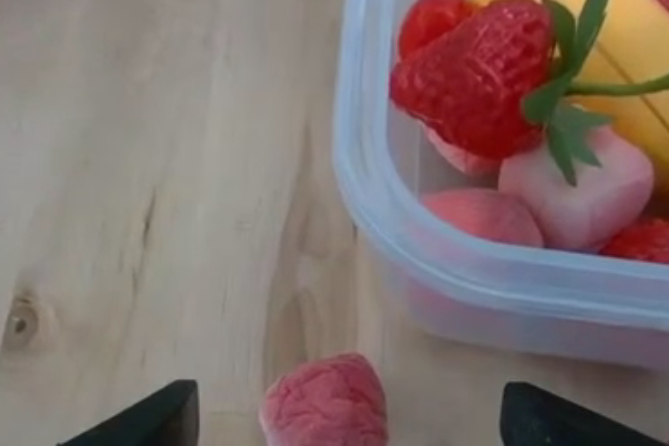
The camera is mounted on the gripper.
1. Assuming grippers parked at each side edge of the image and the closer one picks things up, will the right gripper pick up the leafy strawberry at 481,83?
yes
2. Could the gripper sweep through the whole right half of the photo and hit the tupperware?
yes
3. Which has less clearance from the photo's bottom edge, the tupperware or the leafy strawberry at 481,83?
the tupperware
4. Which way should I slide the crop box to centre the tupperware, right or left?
right
